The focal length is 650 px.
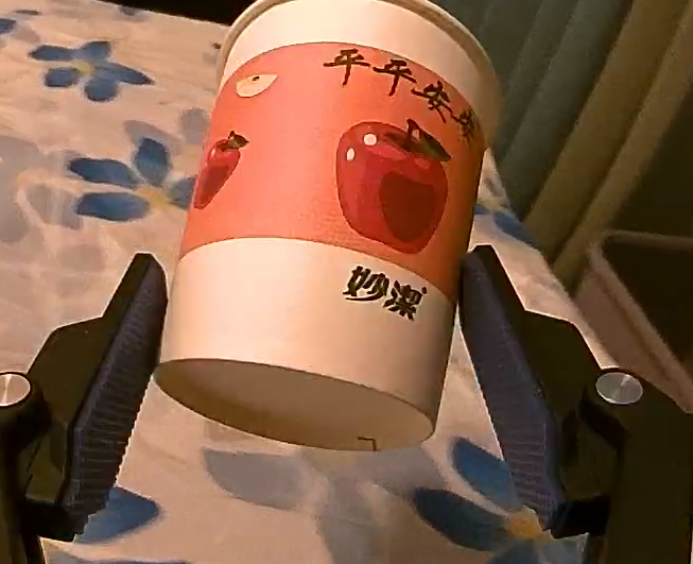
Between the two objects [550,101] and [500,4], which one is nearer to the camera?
[550,101]

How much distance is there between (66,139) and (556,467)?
0.382 meters

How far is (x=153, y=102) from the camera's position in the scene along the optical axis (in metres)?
0.452

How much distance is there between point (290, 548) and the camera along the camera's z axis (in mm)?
233

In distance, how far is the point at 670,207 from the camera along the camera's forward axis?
54.9 centimetres

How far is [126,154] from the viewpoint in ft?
1.288

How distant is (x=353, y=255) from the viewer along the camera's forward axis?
0.104m

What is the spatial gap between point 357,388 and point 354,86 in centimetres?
5.4

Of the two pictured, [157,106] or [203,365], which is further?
[157,106]

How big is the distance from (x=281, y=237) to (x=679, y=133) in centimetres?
51.4

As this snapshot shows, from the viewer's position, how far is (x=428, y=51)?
12.2cm

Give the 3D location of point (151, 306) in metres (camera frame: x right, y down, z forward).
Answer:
(-0.033, 0.005, 0.108)

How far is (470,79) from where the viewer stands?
130 mm

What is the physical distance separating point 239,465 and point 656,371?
23.4 cm

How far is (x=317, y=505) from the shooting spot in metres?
0.253

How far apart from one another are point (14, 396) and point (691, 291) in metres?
0.538

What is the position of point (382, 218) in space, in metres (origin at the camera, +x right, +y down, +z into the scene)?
(0.006, -0.011, 0.108)

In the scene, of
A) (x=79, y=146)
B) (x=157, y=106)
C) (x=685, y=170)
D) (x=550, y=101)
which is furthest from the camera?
(x=550, y=101)

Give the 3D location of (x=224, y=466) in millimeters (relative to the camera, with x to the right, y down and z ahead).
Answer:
(-47, 77, 252)

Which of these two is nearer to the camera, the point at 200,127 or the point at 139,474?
the point at 139,474

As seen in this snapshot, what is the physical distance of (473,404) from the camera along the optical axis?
325 mm

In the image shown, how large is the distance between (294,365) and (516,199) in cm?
66.1

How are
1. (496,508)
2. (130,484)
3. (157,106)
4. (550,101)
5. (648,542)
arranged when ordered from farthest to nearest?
(550,101) → (157,106) → (496,508) → (130,484) → (648,542)
